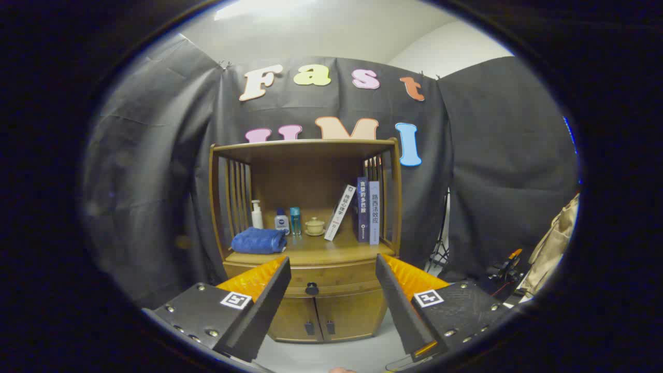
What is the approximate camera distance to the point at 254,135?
78.5cm

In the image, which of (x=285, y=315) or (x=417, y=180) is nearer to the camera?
(x=285, y=315)

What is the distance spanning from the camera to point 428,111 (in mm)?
1002

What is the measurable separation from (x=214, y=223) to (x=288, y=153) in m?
0.35

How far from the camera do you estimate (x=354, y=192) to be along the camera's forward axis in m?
0.65

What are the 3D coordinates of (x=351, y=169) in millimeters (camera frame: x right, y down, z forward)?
(77, -129, 800)

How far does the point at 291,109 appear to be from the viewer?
82.1cm

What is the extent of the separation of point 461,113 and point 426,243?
1204 mm

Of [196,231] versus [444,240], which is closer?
[196,231]

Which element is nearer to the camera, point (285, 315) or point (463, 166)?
point (285, 315)

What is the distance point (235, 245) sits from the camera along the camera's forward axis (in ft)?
1.47

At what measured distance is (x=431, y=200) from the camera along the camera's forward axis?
979mm

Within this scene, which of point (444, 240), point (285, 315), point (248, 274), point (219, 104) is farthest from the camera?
point (444, 240)

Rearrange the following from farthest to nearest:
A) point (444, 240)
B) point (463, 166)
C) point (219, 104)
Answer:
point (444, 240) > point (463, 166) > point (219, 104)

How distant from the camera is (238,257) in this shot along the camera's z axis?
435 mm

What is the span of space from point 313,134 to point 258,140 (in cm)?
29.5

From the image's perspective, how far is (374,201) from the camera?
1.833ft

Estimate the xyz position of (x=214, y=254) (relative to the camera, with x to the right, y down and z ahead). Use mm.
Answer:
(-643, 368, 670)

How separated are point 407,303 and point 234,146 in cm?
51.2

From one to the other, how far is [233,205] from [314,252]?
1.117 ft

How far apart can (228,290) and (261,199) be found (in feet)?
2.37

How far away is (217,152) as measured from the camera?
1.304 feet

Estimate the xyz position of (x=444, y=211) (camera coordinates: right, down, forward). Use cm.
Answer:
(81.0, 15.2, 107.5)
